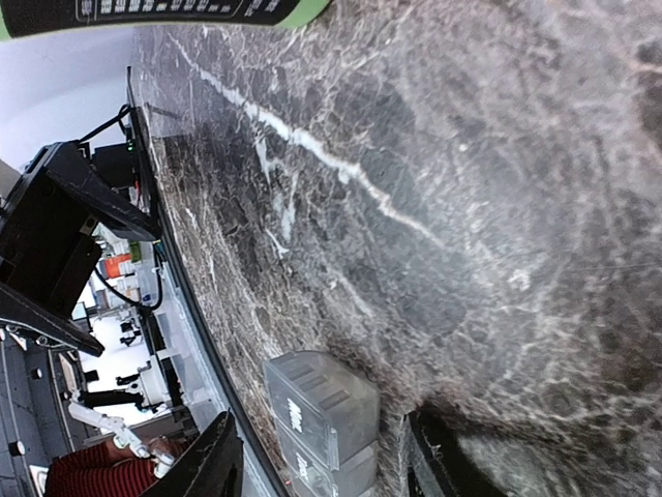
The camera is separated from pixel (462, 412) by 0.08 m.
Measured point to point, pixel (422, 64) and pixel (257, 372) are 0.19 m apart.
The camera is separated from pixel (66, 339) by 0.12 m.
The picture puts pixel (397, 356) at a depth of 0.10 m.
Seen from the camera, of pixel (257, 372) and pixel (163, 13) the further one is pixel (257, 372).
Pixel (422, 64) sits 0.07 m from the camera.
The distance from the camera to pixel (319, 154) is 0.11 m.
